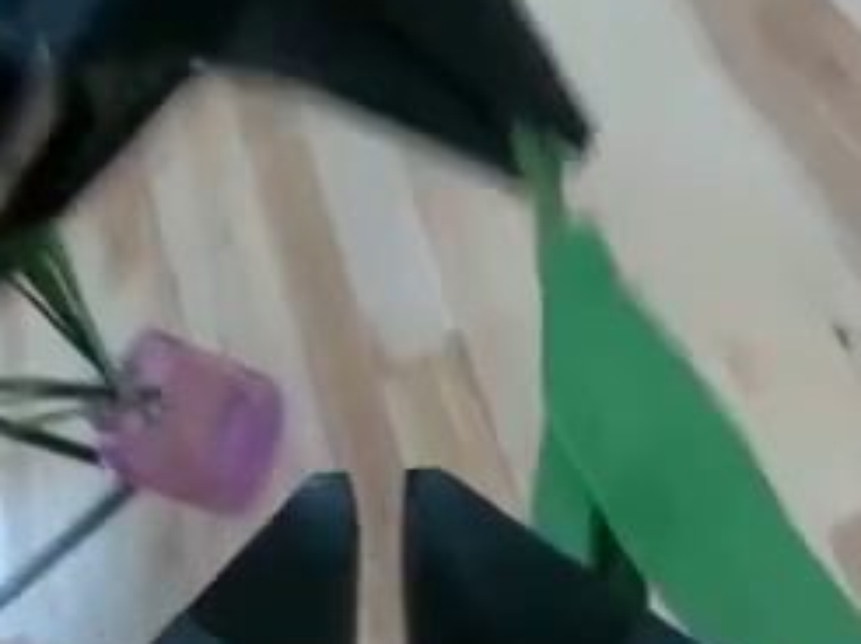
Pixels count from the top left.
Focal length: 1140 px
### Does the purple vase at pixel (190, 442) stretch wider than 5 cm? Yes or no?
Yes

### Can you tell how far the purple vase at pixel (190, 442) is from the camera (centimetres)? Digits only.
49.7

